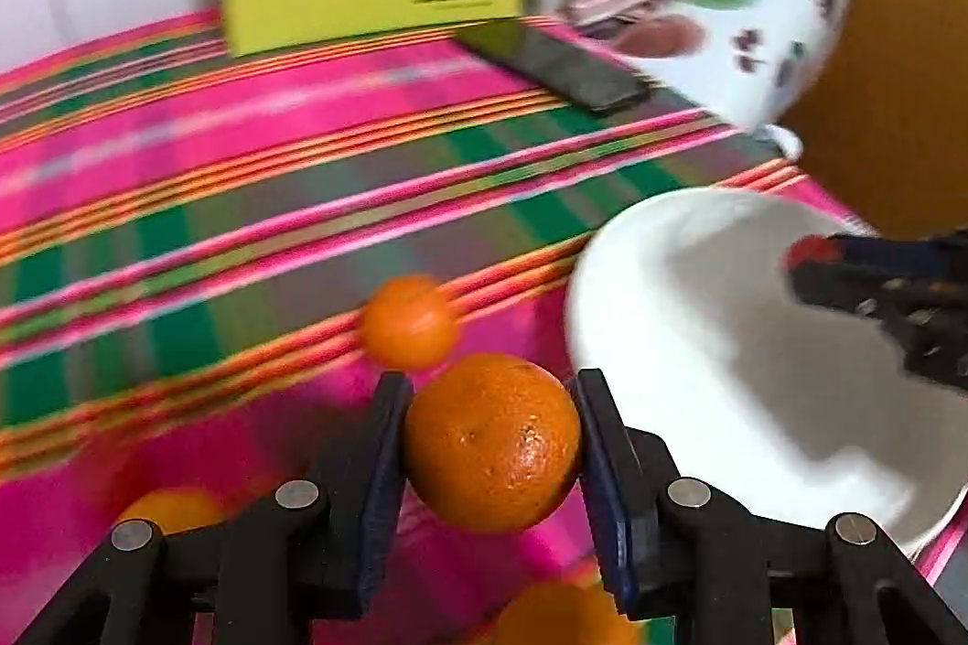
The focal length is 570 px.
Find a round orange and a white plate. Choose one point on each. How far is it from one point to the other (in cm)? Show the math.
Round orange: at (411, 326), depth ≈ 19.1 cm
White plate: at (792, 408), depth ≈ 19.7 cm
Difference in the image plane ≈ 15.4 cm
Depth difference = 19.7 - 19.1 = 0.6 cm
Total distance = √(difference in the image plane² + depth difference²) = √(15.4² + 0.6²) = 15.4 cm
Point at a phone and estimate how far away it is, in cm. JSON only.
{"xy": [559, 65], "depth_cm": 40.7}
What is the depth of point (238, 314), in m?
0.22
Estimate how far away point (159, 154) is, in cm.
30.2
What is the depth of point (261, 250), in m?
0.25
